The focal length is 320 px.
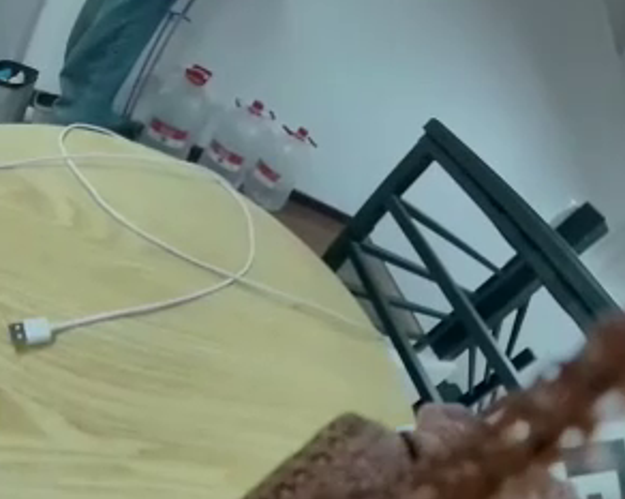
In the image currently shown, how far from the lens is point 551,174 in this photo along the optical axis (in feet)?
7.07

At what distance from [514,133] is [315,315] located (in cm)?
221.2

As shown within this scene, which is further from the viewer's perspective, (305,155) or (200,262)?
(305,155)

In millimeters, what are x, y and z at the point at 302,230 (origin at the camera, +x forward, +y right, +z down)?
(1935, -54, -108)

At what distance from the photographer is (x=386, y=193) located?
32.47 inches

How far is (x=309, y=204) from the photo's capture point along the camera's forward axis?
2092 millimetres

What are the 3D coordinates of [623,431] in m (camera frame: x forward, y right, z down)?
(0.083, 0.135, 0.075)

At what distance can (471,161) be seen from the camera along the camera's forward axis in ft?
2.05

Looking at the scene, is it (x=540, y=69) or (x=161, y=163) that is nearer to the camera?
(x=161, y=163)

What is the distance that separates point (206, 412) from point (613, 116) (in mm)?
3004

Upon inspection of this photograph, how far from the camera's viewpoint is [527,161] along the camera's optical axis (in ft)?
6.77

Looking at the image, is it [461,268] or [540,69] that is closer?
[540,69]

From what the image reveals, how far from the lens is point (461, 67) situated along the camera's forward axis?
1642 mm

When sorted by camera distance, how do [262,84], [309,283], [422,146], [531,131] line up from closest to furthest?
[309,283]
[422,146]
[262,84]
[531,131]

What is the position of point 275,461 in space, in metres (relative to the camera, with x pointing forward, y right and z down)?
(0.197, -0.035, 0.140)

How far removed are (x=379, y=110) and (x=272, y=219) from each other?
5.056 ft

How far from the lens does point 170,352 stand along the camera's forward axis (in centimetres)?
23.0

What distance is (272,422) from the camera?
0.732ft

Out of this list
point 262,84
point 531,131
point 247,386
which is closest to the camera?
point 247,386

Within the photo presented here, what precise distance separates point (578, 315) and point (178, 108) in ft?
5.47

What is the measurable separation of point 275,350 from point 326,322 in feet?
0.28

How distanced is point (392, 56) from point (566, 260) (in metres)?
1.54

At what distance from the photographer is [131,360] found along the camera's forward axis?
21.0 cm
